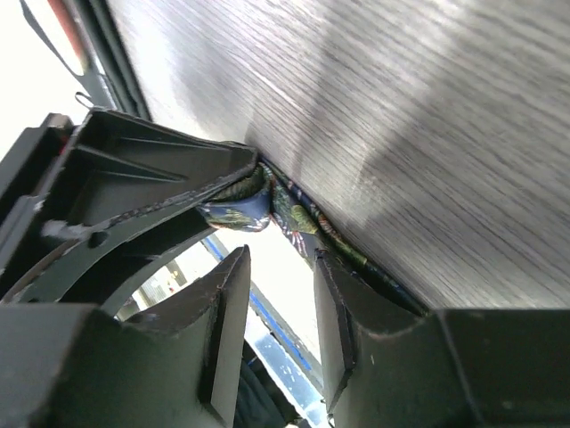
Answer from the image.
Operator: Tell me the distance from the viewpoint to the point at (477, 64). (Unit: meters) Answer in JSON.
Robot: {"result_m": 0.069}
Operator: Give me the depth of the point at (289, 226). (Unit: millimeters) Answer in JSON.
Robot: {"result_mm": 178}
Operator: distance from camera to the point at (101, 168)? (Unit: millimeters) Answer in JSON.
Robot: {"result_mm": 160}
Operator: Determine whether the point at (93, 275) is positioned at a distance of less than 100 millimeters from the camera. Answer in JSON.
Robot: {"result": false}
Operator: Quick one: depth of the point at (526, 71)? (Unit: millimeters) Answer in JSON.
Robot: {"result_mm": 63}
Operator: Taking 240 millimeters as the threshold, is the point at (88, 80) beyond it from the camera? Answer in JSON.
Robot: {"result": true}
